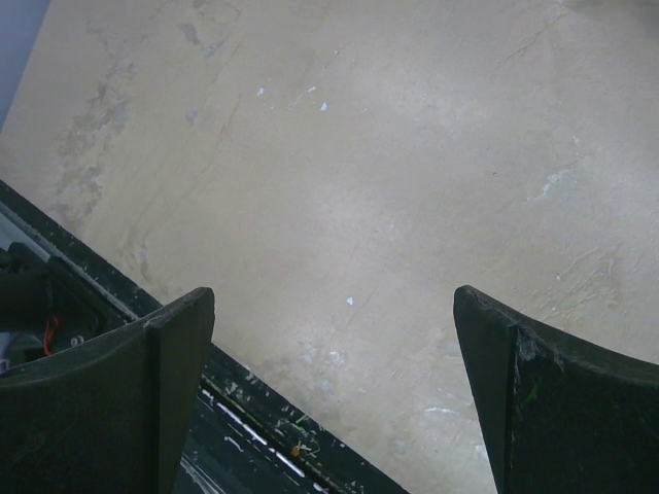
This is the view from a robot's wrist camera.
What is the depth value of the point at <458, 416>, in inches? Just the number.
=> 10.6
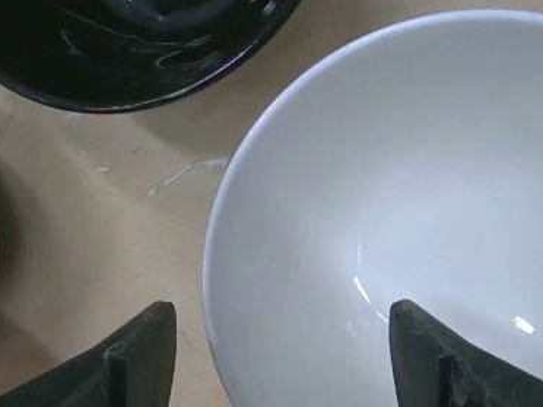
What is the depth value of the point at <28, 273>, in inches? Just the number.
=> 8.4
